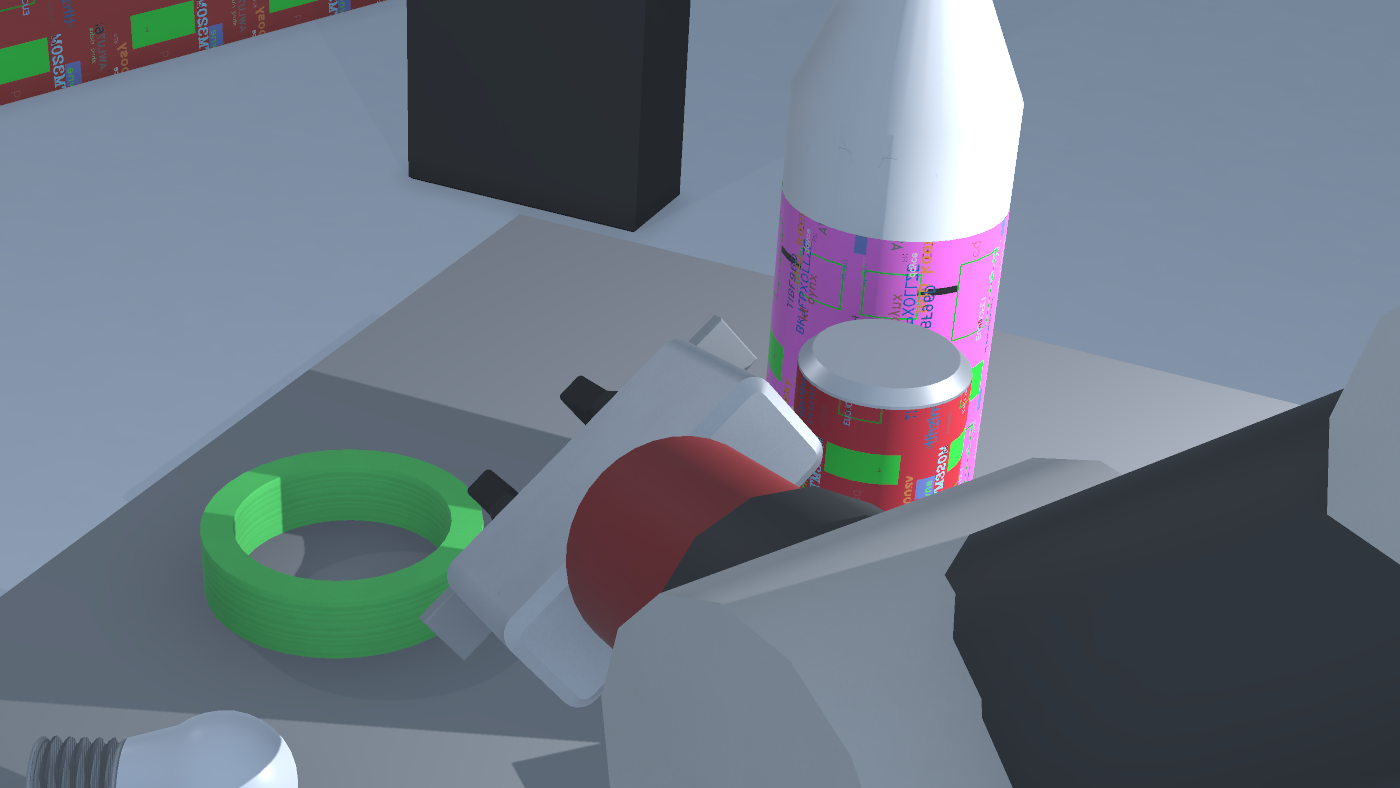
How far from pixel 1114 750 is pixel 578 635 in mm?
219

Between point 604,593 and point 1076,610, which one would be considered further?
point 604,593

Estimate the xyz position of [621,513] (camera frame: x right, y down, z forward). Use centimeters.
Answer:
(-2.0, 3.0, 54.4)

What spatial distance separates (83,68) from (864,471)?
2.836m

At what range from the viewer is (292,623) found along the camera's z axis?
0.719 meters

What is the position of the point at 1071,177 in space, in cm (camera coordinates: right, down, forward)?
(54.5, -31.8, 315.5)

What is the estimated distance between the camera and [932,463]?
2.113 ft

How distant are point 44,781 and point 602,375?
13.74 inches

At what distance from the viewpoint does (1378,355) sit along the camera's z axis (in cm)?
34.4

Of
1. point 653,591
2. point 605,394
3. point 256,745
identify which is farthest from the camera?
point 605,394

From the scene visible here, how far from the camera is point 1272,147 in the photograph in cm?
330.5

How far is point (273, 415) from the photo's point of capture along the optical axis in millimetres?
865

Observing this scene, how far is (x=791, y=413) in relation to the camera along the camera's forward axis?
591mm

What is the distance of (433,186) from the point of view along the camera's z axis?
2.996m

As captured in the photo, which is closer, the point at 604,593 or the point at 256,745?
the point at 604,593

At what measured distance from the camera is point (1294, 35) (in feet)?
12.401

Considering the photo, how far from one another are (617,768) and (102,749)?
0.232 metres

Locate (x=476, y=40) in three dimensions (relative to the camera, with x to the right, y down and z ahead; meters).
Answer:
(-0.298, -0.472, 2.869)

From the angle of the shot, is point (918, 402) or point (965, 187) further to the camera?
point (965, 187)

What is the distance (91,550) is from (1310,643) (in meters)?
0.523

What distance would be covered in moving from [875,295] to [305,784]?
237mm

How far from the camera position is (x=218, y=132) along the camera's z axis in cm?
312.2

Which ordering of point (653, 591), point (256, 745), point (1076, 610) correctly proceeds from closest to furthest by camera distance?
point (1076, 610), point (653, 591), point (256, 745)
